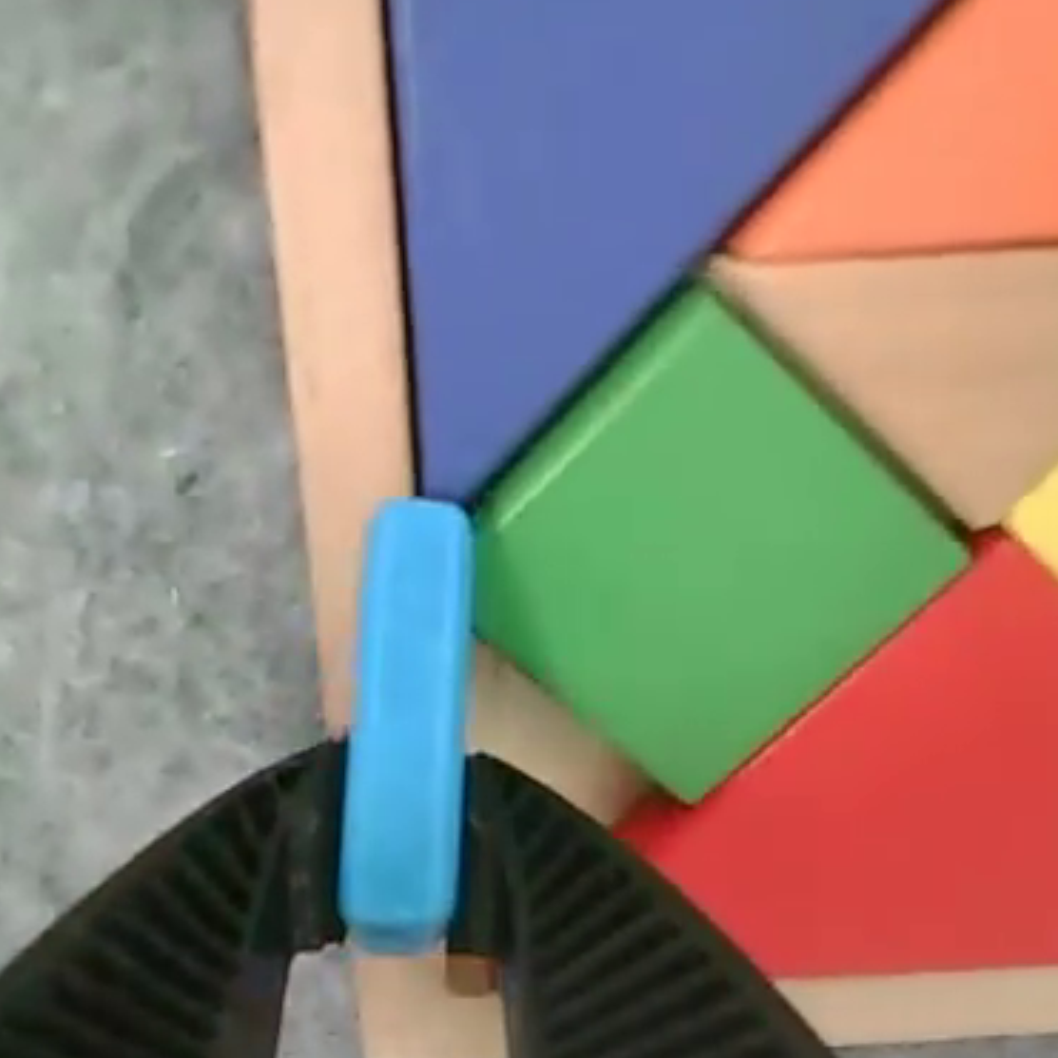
- Does a 3 inches opening suffice to grasp the green square across its width? (Y/N)
- Y.
- Which is at less depth: the dark blue triangle located at column 640, row 101 or the red triangle located at column 968, row 831?
- The dark blue triangle.
- How far apart, point to point, are the green square located at column 708, row 543 and the square wooden tray located at column 306, row 275?
- Roughly 1.7 inches.
- How far is the square wooden tray from me, looking through this camera?
- Roughly 4.3 inches.
